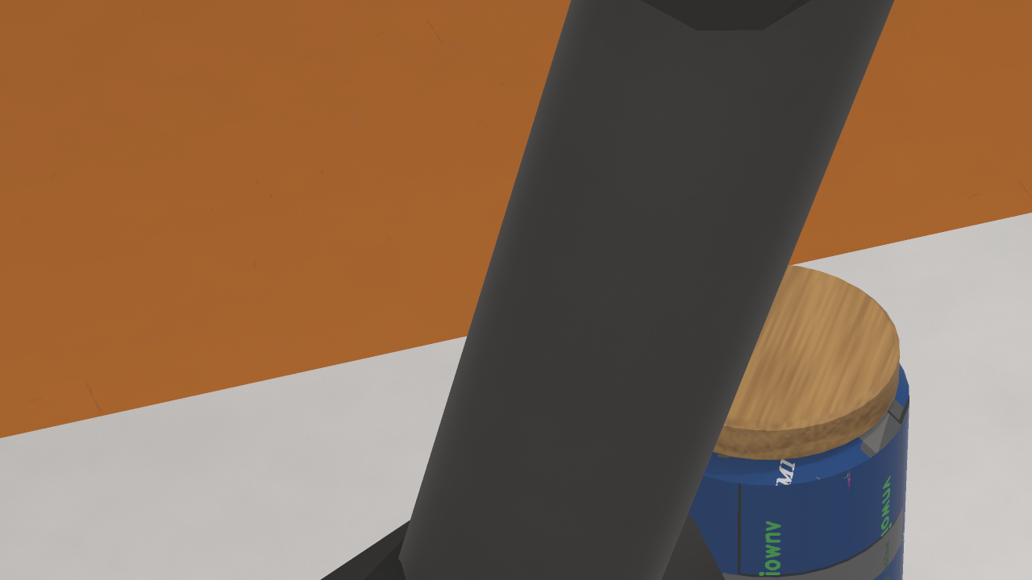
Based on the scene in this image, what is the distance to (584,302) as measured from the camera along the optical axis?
0.893 meters

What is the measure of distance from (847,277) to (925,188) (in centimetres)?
108.5

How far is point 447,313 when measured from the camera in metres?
2.438

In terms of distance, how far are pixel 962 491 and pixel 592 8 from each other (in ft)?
1.783

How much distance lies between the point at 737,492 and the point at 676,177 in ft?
1.092

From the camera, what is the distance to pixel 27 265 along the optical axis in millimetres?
2488

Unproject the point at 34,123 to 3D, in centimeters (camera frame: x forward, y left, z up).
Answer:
(260.7, 31.2, 10.8)

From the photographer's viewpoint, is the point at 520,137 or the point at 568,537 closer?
the point at 568,537

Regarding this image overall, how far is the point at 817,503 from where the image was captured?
1.178 meters

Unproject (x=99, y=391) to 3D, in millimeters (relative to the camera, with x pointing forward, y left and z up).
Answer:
(2389, 247, -61)

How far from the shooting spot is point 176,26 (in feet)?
8.824

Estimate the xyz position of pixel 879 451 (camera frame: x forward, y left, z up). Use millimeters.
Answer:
(1181, -107, -47)

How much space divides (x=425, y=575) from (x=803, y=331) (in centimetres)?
23.1

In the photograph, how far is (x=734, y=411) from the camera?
3.826 ft

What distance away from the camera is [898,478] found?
1.202 m

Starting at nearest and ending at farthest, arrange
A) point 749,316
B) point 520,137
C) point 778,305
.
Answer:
point 749,316
point 778,305
point 520,137

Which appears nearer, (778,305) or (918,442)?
(778,305)

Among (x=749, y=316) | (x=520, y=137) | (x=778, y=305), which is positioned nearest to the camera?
(x=749, y=316)

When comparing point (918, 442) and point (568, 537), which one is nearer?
point (568, 537)

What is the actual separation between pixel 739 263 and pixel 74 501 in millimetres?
529

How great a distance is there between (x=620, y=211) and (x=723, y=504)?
32.3 centimetres

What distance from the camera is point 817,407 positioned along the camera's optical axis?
1.167 metres

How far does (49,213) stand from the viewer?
2.530 meters
